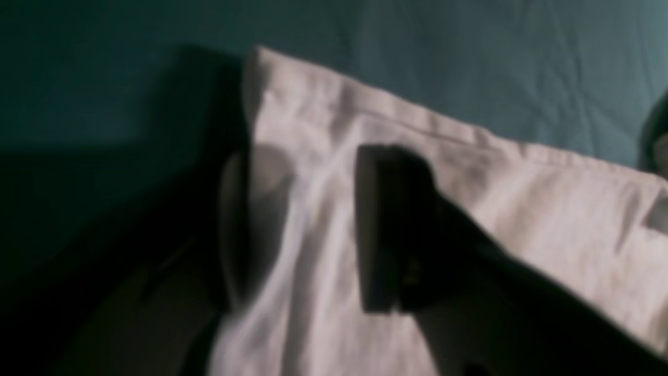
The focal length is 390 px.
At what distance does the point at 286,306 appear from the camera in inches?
4.85

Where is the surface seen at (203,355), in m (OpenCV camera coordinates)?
(-0.039, 0.050, 0.112)

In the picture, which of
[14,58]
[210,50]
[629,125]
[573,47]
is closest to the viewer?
[14,58]

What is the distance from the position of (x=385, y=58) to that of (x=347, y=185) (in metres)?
0.051

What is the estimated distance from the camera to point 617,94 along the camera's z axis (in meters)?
0.272

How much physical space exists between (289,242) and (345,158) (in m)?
0.033

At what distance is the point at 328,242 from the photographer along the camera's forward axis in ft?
0.423

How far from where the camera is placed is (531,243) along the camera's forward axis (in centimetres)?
21.6

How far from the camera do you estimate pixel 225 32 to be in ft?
0.369

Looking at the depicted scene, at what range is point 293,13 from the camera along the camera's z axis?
0.408 ft

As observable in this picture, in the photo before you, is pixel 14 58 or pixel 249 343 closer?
pixel 14 58

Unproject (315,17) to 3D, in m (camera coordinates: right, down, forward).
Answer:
(-0.006, -0.055, 0.129)

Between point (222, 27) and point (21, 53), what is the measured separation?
0.049 metres

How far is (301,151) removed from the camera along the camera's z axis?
0.391ft

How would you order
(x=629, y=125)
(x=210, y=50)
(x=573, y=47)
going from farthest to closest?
(x=629, y=125) > (x=573, y=47) > (x=210, y=50)

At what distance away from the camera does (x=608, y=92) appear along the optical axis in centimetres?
26.3

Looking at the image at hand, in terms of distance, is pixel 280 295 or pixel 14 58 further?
pixel 280 295

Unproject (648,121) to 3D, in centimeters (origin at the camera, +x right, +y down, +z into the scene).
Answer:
(24.2, -5.1, 31.3)

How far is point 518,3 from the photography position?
194 millimetres

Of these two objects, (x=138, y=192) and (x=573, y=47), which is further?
(x=573, y=47)

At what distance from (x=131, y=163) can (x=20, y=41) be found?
35 millimetres

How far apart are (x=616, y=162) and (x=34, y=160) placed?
332 mm

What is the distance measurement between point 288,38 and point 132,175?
62 mm
